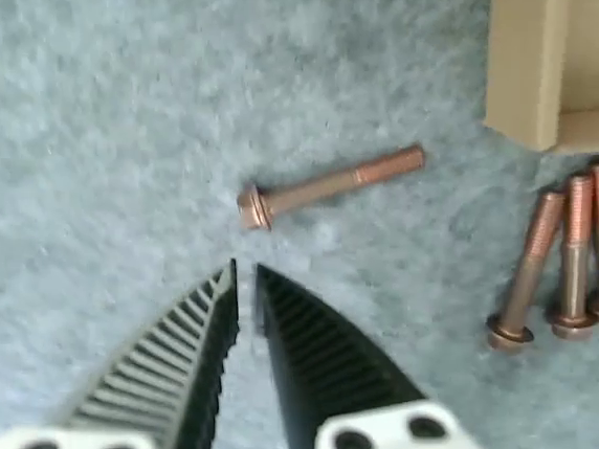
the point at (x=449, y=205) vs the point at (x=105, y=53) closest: the point at (x=105, y=53)
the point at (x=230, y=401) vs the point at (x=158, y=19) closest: the point at (x=158, y=19)
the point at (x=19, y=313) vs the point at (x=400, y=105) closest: the point at (x=400, y=105)
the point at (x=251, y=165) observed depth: 18.7 cm
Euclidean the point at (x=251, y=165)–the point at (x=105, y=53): 6.6 cm
